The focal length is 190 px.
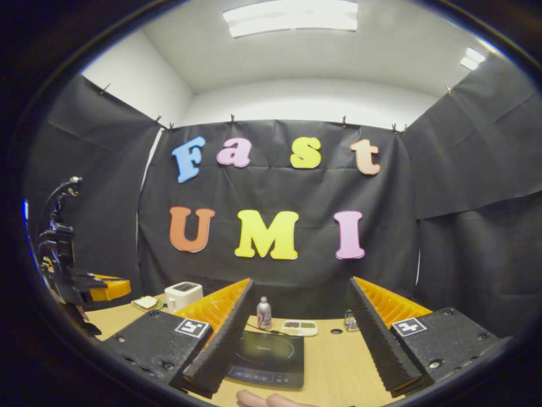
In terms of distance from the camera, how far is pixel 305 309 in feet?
2.850

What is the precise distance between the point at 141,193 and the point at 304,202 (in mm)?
1094

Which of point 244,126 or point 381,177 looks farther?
point 244,126

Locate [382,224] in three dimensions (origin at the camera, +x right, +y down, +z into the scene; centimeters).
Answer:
(63.7, 13.8, 91.9)

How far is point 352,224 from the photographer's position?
95.2 cm

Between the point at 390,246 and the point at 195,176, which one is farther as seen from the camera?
the point at 195,176

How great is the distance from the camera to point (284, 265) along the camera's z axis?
0.964 m

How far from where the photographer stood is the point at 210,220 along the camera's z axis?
1.060m

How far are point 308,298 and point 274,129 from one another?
4.128 ft

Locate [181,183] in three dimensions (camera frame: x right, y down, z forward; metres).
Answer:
(-0.599, -0.149, 1.128)

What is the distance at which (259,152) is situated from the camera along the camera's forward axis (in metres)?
1.188

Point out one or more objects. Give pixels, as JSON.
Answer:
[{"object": "cooktop", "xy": [268, 358]}]

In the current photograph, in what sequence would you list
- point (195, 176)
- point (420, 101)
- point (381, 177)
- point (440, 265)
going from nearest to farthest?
point (440, 265) < point (381, 177) < point (195, 176) < point (420, 101)

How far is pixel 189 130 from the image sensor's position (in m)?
1.255

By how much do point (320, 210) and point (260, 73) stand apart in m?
2.183

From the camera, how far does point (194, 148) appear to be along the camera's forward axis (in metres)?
1.203

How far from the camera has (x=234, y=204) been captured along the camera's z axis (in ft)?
3.592

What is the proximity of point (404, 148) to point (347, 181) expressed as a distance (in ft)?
1.962
